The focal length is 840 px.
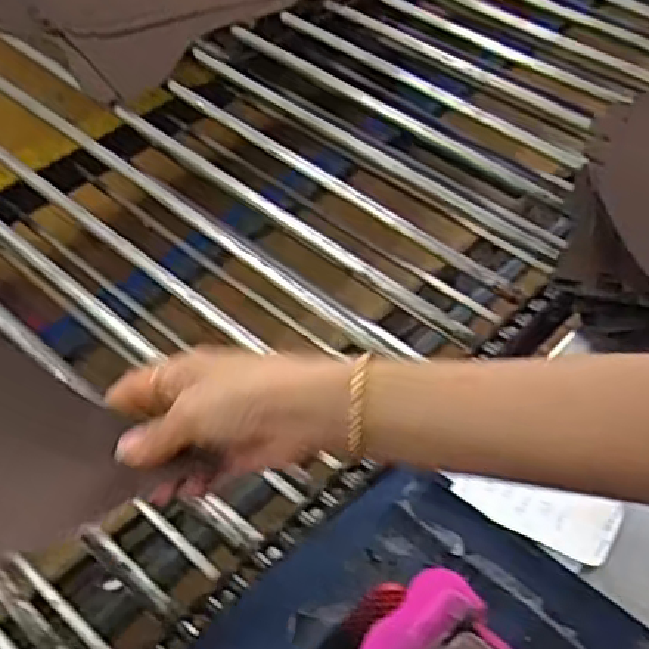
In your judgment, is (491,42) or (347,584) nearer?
(347,584)

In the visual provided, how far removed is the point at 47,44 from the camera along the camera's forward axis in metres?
0.904

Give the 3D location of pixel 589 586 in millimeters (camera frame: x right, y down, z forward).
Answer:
(151, 150, 468)

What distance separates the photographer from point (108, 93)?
2.807 feet

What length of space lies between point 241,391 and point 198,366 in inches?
1.91

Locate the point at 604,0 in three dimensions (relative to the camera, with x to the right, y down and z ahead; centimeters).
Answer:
(31.7, -36.6, 94.1)

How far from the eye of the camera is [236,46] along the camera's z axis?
0.904 metres

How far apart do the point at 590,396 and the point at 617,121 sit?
0.345 metres

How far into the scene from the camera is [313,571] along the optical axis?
48.5cm

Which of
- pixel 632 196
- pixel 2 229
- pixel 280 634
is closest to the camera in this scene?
pixel 280 634

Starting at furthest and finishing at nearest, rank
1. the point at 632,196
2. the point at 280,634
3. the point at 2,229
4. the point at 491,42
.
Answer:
1. the point at 491,42
2. the point at 2,229
3. the point at 632,196
4. the point at 280,634

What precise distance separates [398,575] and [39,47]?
69.4 cm

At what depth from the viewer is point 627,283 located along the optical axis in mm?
580

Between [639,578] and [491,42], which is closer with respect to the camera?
[639,578]

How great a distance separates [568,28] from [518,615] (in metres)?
0.706

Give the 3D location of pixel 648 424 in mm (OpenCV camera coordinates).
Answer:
(148, 46, 375)

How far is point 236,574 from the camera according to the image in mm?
513

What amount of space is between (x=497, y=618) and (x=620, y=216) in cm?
31.9

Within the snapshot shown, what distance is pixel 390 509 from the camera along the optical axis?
19.88 inches

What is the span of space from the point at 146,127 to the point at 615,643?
1.991 ft

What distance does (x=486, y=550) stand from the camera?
0.483m

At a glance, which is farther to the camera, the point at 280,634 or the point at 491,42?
the point at 491,42

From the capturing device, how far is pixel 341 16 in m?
0.939
